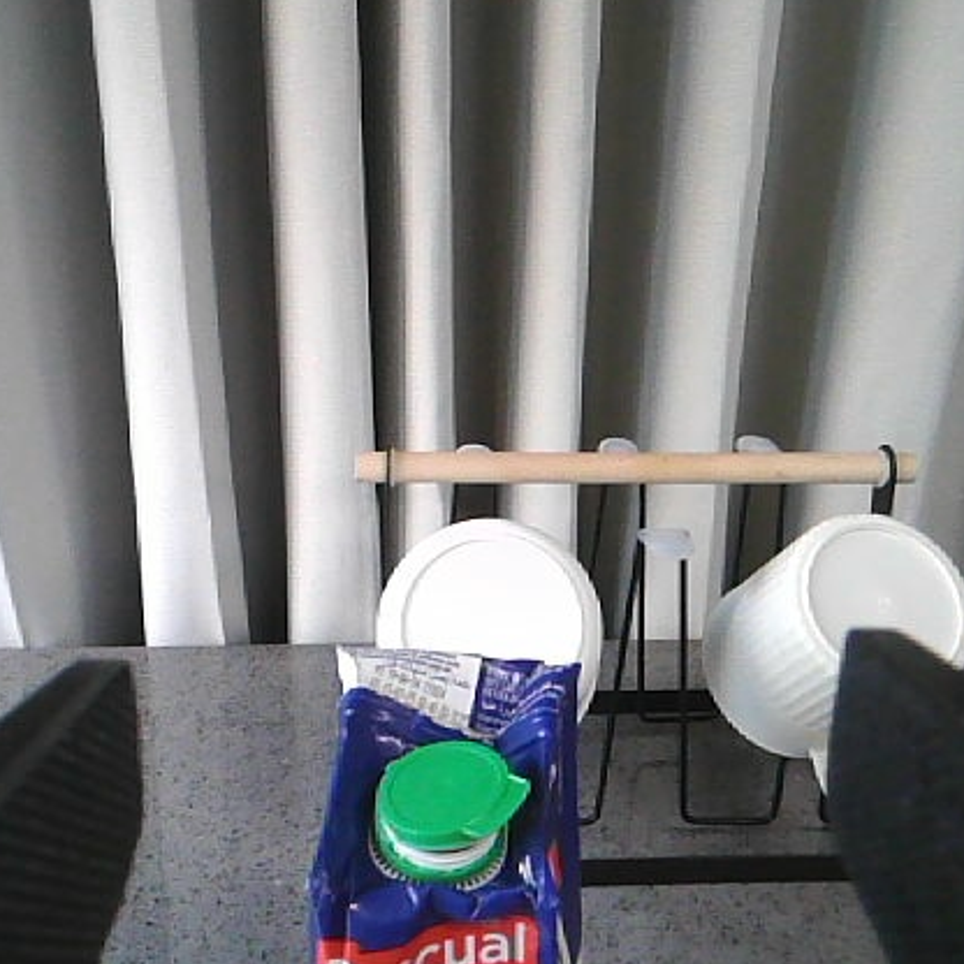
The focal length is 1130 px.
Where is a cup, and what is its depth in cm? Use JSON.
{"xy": [865, 568], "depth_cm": 44.9}
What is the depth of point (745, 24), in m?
0.554
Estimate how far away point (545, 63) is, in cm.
56.1
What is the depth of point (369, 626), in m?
0.683
